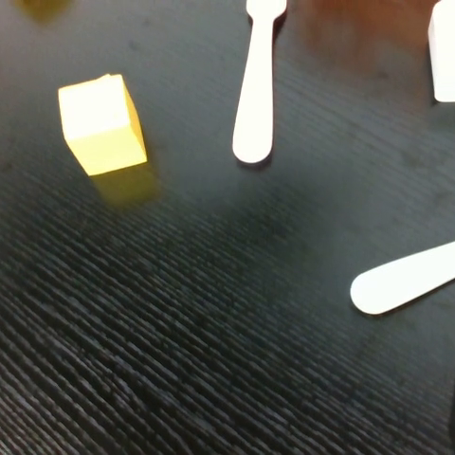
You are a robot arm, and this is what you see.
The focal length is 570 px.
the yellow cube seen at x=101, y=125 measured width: 0.04 m
